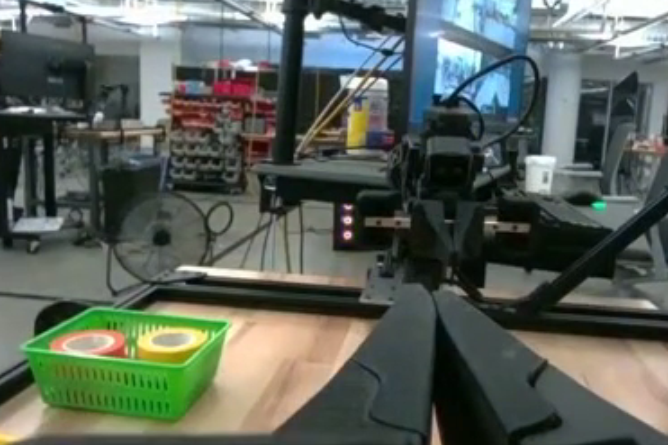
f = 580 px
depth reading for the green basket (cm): 42.8
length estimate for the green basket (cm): 14.7
